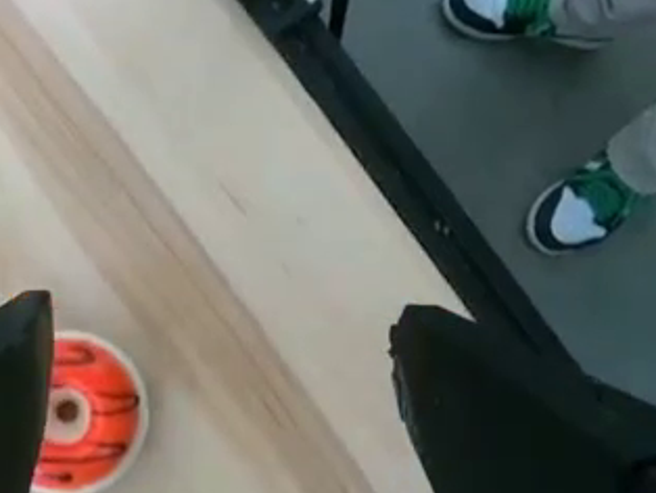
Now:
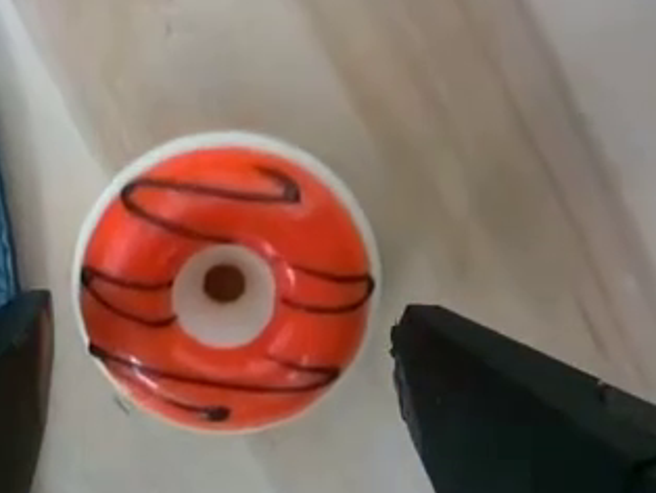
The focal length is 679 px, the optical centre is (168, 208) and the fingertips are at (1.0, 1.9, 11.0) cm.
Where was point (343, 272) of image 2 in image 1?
[120, 393]
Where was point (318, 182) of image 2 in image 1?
[103, 350]
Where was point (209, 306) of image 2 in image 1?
[59, 423]
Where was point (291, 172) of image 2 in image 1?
[89, 347]
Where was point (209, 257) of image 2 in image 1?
[57, 397]
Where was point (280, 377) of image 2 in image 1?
[97, 452]
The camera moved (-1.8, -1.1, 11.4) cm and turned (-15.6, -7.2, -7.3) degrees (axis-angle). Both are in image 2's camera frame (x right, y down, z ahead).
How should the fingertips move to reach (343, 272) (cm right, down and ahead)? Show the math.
Same point in image 1: (120, 393)
Lens distortion: small
Without the rotation = (120, 393) rotated by (15.6, 7.2, 7.3) degrees = (195, 202)
Parallax in x = 195 - 343 = -148 px
Pixels from centre = 195 - 168 = 27 px
Depth = (focal length * move right - pixels from centre * move ahead) / parallax = (679 * (-1.8) - 27 * 11.4) / (-148) = (-1222.2 - 307.8) / (-148) = -1530 / (-148) = 10.3 cm
Right of the camera = (x - centre x) * depth / focal length = (343 - 168) * 10.3 / 679 = 2.7 cm
Down from the camera = (y - centre y) * depth / focal length = (272 - 208) * 10.3 / 679 = 1.0 cm
From the fingertips = (right, down, depth) - fingertips = (2.7, 1.0, 10.3) - (1.0, 1.9, 11.0) = (1.7, -0.9, -0.7) cm
Is that point where the fingertips would close? maybe
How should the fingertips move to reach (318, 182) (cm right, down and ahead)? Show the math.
Same point in image 1: (103, 350)
Lens distortion: small
Without the rotation = (103, 350) rotated by (15.6, 7.2, 7.3) degrees = (184, 159)
Parallax in x = 184 - 318 = -134 px
Pixels from centre = 184 - 168 = 16 px
Depth = (focal length * move right - pixels from centre * move ahead) / parallax = (679 * (-1.8) - 16 * 11.4) / (-134) = (-1222.2 - 182.4) / (-134) = -1404.6 / (-134) = 10.5 cm
Right of the camera = (x - centre x) * depth / focal length = (318 - 168) * 10.5 / 679 = 2.3 cm
Down from the camera = (y - centre y) * depth / focal length = (182 - 208) * 10.5 / 679 = -0.4 cm
From the fingertips = (right, down, depth) - fingertips = (2.3, -0.4, 10.5) - (1.0, 1.9, 11.0) = (1.3, -2.3, -0.5) cm
Is that point where the fingertips would close? no
